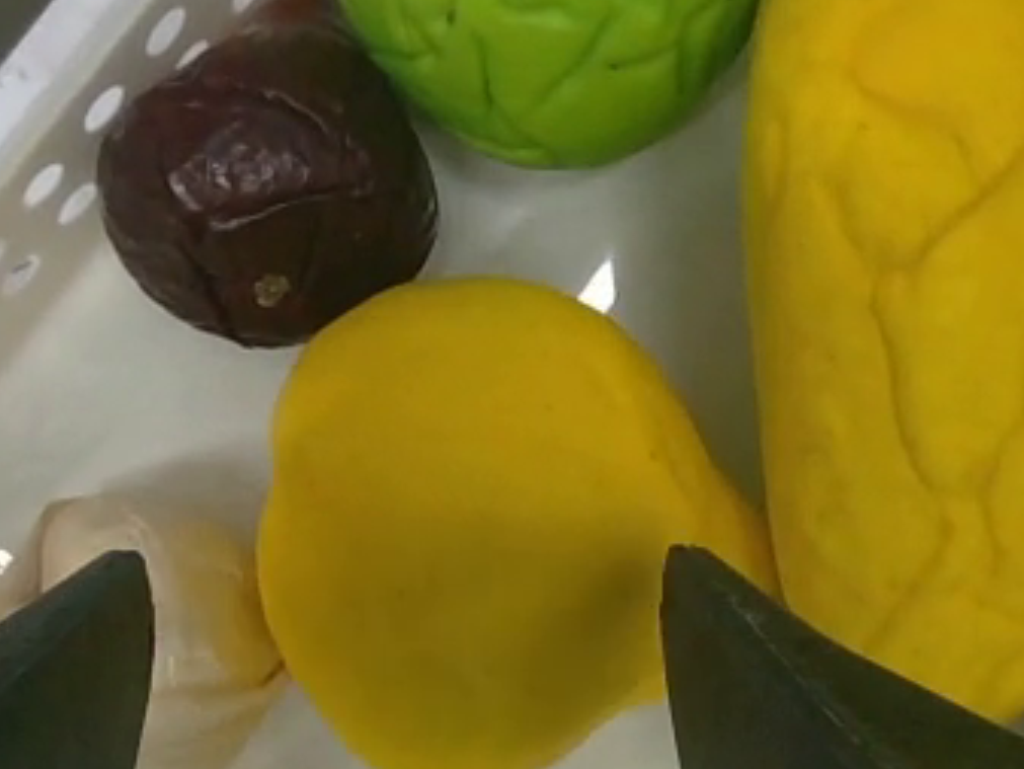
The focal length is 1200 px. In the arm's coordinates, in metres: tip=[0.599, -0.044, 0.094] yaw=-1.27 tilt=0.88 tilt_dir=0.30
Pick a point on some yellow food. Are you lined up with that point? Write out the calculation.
Yellow food: pixel (493, 466)
Where the gripper would land if it went straight down: (405, 565)
Gap right in the picture: about 0.012 m
Gap up in the picture: about 0.013 m
Picture right, in the arm's axes = (cos(yaw), sin(yaw)) = (cos(-1.27), sin(-1.27)) = (0.296, -0.955)
Picture up, in the arm's axes = (-sin(yaw), cos(yaw)) = (0.955, 0.296)
Move = gap right * picture right + gap up * picture up = 0.012 * (0.296, -0.955) + 0.013 * (0.955, 0.296) = (0.016, -0.008) m
Target = tip + move = (0.599, -0.044) + (0.016, -0.008) = (0.615, -0.052) m
Distance to move = sqrt(0.016^2 + (-0.008)^2) = 0.018 m
Lined up (within 0.02 m)? 0.018 < 0.02, so yes
